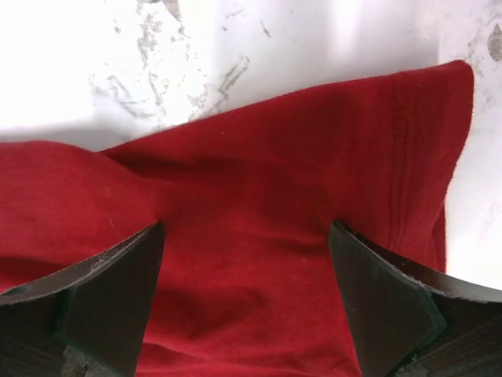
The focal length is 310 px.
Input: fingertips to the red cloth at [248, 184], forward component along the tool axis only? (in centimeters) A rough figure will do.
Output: 1 cm
